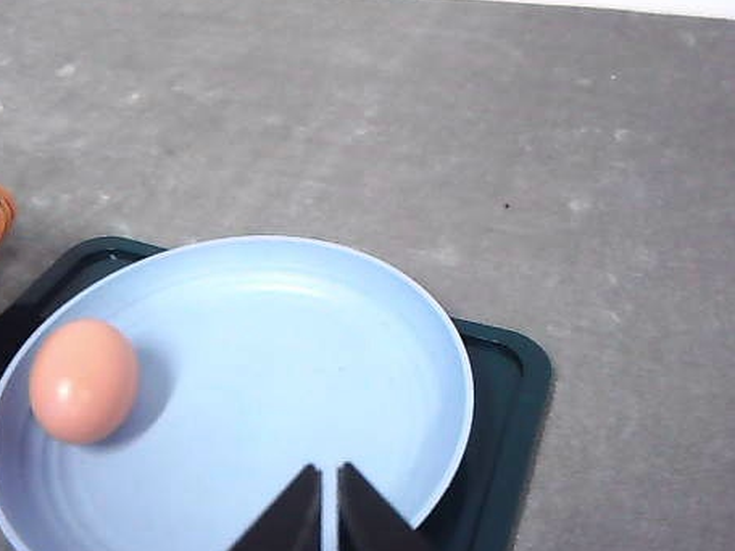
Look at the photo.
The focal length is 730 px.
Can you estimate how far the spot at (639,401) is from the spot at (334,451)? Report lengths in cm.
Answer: 13.7 cm
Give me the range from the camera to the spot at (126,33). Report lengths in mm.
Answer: 632 mm
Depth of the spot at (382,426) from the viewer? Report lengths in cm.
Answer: 30.8 cm
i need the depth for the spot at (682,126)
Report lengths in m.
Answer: 0.493 m
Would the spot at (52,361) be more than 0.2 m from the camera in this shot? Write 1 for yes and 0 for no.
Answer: 1
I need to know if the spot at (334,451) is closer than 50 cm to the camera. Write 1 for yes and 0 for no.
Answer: 1
